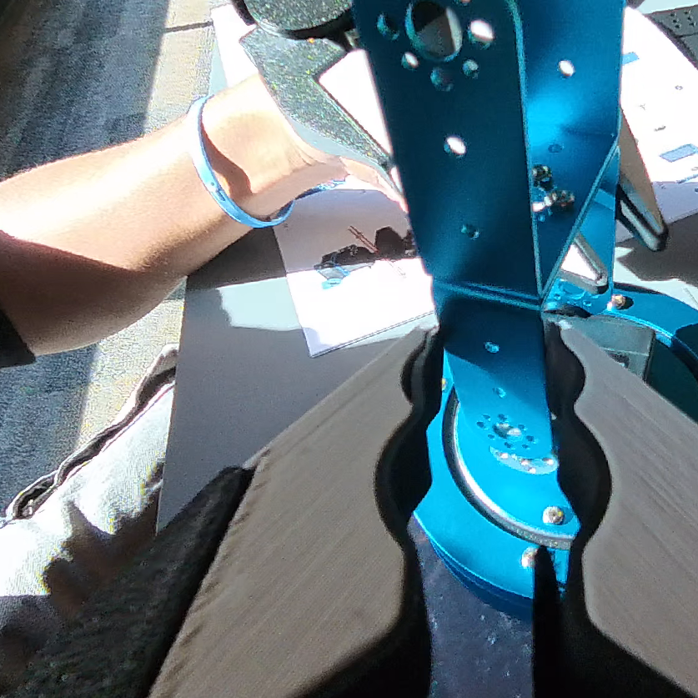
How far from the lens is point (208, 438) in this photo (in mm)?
345

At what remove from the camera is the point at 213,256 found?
421mm

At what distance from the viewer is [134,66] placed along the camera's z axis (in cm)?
235.6

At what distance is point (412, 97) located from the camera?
0.099 meters

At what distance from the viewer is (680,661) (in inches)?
2.34

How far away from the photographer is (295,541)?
0.084 metres

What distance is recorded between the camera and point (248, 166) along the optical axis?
35.2 cm

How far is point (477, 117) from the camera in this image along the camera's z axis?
9.6 centimetres
